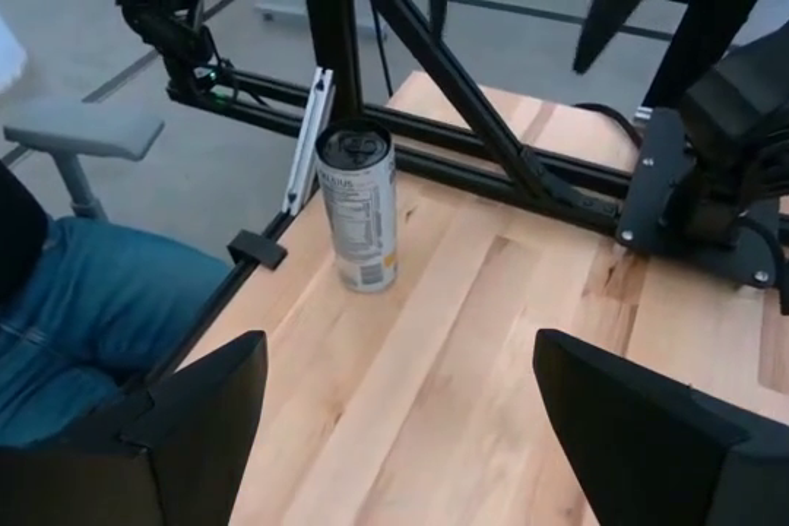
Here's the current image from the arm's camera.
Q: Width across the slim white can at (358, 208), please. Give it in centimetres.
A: Maybe 5.1 centimetres.
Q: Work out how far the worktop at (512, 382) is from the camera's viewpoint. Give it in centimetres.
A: The camera is 38.3 centimetres from the worktop at (512, 382).
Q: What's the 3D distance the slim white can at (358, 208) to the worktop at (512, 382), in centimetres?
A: 18.8 centimetres or so.
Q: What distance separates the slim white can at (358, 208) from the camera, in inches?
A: Depth: 13.4 inches.
